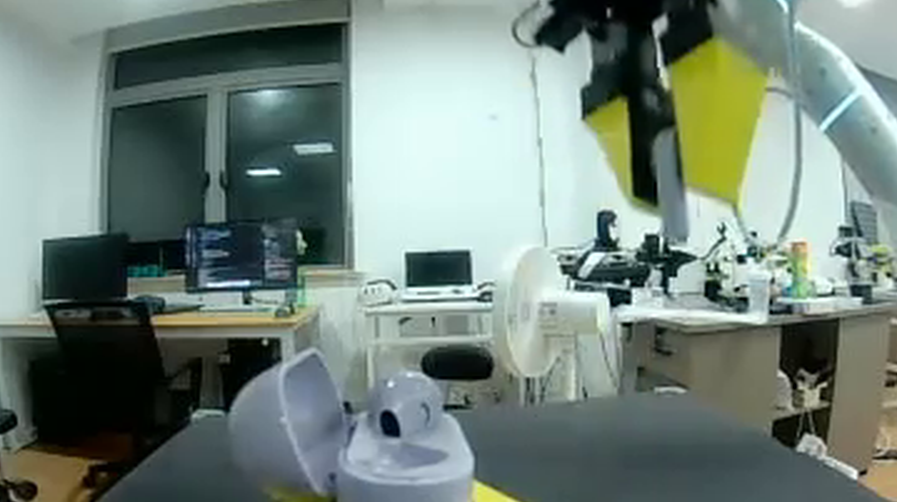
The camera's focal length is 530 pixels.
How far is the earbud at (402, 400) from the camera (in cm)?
10.8
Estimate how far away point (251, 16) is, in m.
2.771
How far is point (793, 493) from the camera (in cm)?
32.7
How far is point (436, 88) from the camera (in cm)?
279.8
